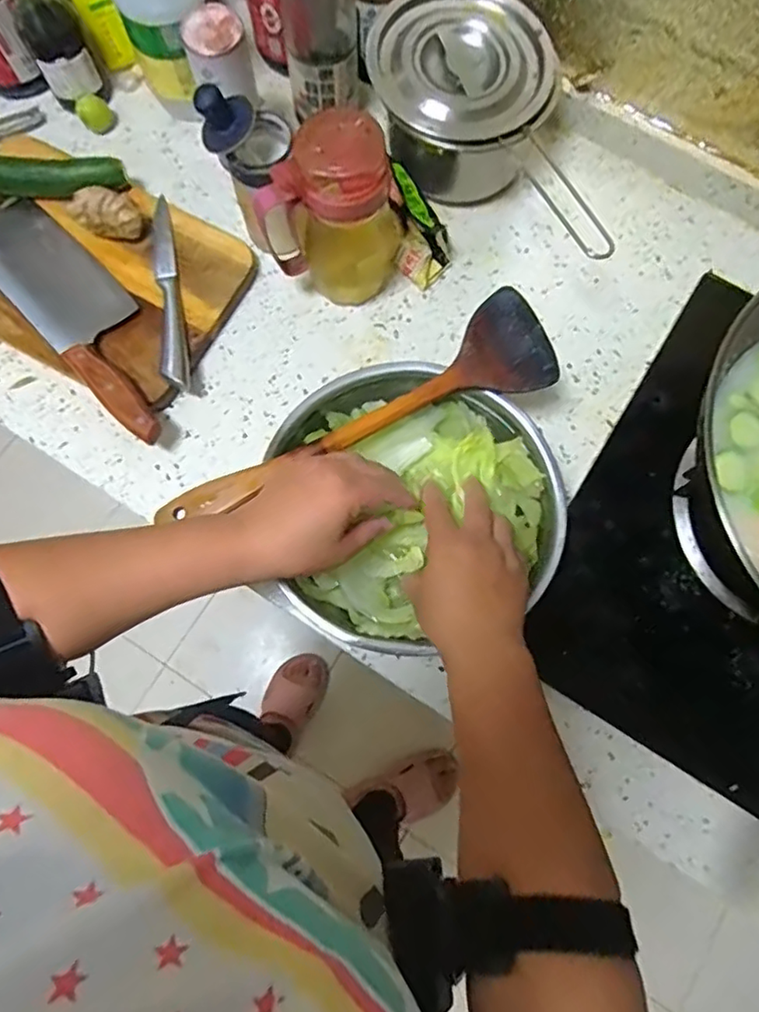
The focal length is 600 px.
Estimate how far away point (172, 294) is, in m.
0.573
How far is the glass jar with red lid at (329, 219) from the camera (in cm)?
53.2
